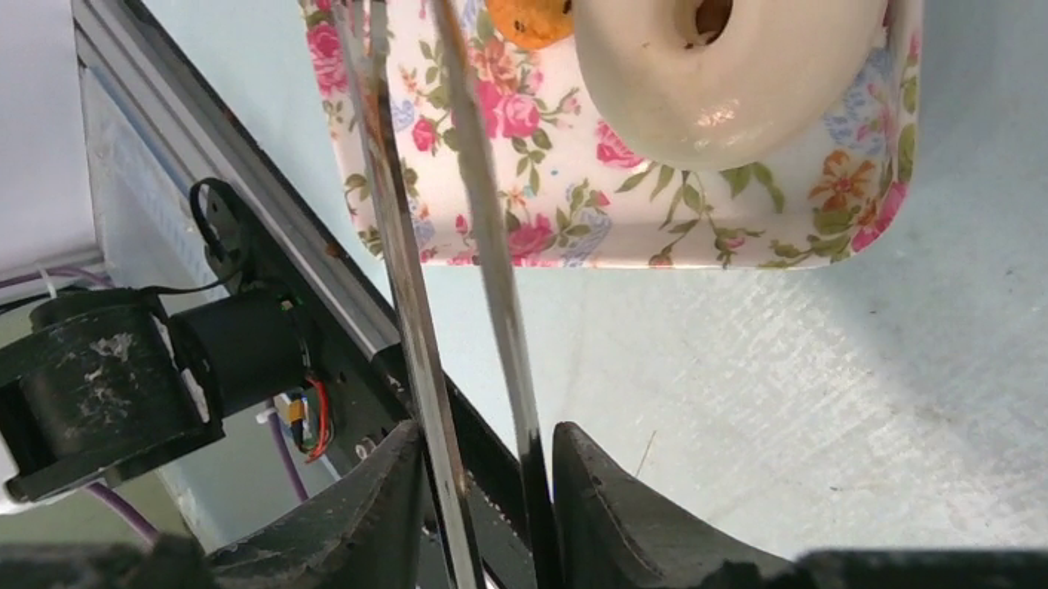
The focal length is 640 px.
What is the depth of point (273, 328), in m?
0.345
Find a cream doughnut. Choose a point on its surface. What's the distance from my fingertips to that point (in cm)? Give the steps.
Where the fingertips would meet: pixel (487, 434), depth ~ 14.9 cm
Cream doughnut: pixel (725, 76), depth ~ 13.4 cm
Forward = object depth - fingertip depth = 13.4 - 14.9 = -1.5 cm
Right of the fingertips ~ 5.0 cm
Down from the fingertips ~ -7.7 cm
Total distance = sqrt(forward**2 + right**2 + down**2) = sqrt((-1.5)**2 + 5.0**2 + (-7.7)**2) = 9.3 cm
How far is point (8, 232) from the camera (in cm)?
56.7
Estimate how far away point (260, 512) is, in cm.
57.4
